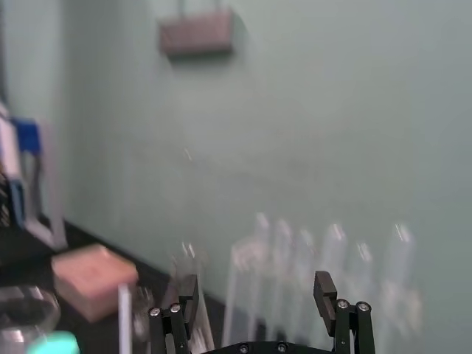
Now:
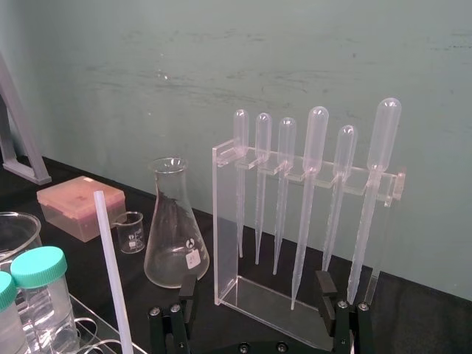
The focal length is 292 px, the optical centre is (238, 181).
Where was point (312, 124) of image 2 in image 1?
[330, 244]
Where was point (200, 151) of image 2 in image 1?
[214, 229]
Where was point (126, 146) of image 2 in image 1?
[142, 215]
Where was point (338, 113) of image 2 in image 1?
[351, 208]
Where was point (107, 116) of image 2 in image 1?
[129, 185]
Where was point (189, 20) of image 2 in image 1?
[217, 111]
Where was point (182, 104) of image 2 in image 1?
[202, 182]
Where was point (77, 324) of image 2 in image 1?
out of view
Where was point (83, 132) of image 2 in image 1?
[104, 197]
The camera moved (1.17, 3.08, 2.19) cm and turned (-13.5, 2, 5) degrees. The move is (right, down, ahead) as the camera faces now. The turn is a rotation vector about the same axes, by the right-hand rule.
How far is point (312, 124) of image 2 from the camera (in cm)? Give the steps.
In image 1: (330, 244)
Lens distortion: small
Without the rotation = (330, 244) rotated by (13.5, -2, -5) degrees = (319, 167)
Disparity in y = 167 - 124 = 43 px
Pixels from centre = 167 - 181 = -14 px
Depth = (focal length * move down - pixels from centre * move ahead) / disparity = (292 * 3.08 - (-14) * 2.19) / 43 = (899.36 - (-30.66)) / 43 = 930.02 / 43 = 21.6 cm
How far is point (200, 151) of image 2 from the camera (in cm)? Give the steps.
In image 1: (214, 229)
Lens distortion: small
Without the rotation = (214, 229) rotated by (13.5, -2, -5) degrees = (205, 162)
Disparity in y = 162 - 151 = 11 px
Pixels from centre = 162 - 181 = -19 px
Depth = (focal length * move down - pixels from centre * move ahead) / disparity = (292 * 3.08 - (-19) * 2.19) / 11 = (899.36 - (-41.61)) / 11 = 940.97 / 11 = 85.5 cm
